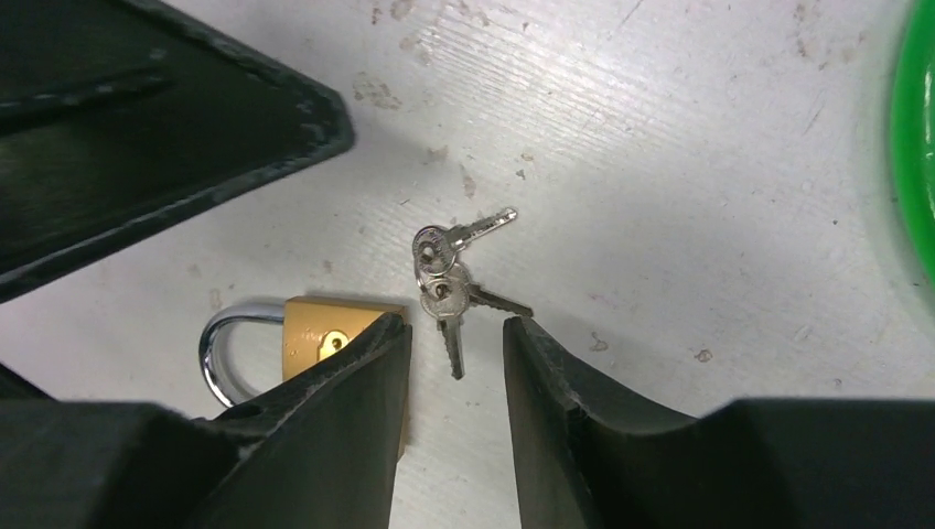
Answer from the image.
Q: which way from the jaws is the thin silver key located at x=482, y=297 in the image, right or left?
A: Right
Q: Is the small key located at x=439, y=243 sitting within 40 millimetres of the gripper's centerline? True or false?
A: True
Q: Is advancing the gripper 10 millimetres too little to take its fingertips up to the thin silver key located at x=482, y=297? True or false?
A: True
